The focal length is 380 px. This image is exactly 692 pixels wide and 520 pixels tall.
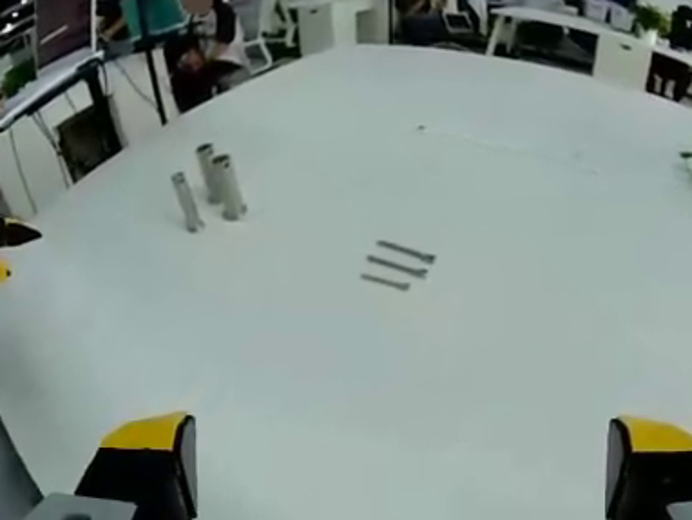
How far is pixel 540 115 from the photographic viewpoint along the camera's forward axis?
0.55 m

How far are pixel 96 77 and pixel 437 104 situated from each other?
78.2 centimetres

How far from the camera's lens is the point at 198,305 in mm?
297

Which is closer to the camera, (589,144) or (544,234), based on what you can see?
(544,234)

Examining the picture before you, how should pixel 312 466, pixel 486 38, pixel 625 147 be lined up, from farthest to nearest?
pixel 486 38 > pixel 625 147 > pixel 312 466

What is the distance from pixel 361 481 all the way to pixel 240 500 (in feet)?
0.23

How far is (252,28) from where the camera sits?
2.31m

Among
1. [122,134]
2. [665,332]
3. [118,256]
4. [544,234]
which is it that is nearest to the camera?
[665,332]

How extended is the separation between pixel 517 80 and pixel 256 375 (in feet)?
2.57

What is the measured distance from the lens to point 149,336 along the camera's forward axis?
275 mm

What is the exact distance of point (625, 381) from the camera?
0.20 metres

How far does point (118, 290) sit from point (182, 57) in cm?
231.4

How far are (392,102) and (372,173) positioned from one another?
0.832 feet

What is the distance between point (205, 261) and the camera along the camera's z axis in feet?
1.10

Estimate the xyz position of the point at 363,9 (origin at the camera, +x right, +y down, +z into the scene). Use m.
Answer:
(0.115, -2.418, 3.150)

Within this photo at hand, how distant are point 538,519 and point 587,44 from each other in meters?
4.16

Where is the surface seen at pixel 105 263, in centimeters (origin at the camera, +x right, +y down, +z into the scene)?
(-25.6, 0.5, 35.1)

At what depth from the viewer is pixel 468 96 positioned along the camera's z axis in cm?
61.6

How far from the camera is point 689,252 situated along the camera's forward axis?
0.914ft

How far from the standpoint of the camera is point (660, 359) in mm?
205

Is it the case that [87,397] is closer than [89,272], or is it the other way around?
[87,397]

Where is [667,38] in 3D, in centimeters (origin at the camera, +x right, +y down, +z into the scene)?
(261.8, -185.5, 192.3)

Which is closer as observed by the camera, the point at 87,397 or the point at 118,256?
the point at 87,397
